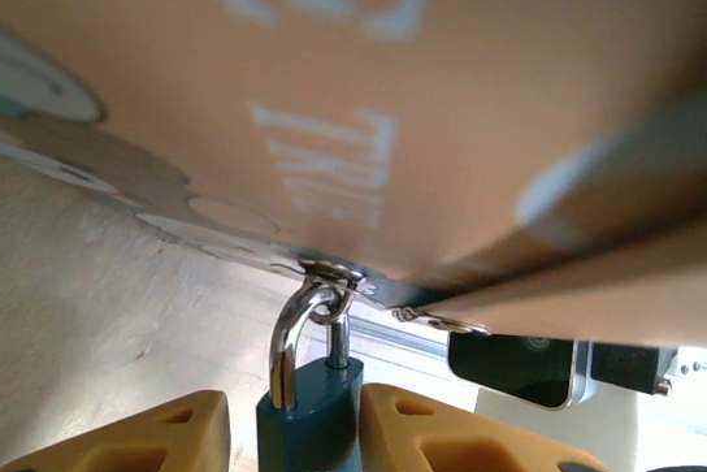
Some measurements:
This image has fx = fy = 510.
> Give the horizontal offset in the image from the fingertips to the tin located at <135, 70>.
left: 0.013 metres
> depth from camera for the tin located at <135, 70>
about 0.042 metres
> Which way, up or down in its own camera frame, should the end effector shift to point directly at the tin located at <135, 70>?
up
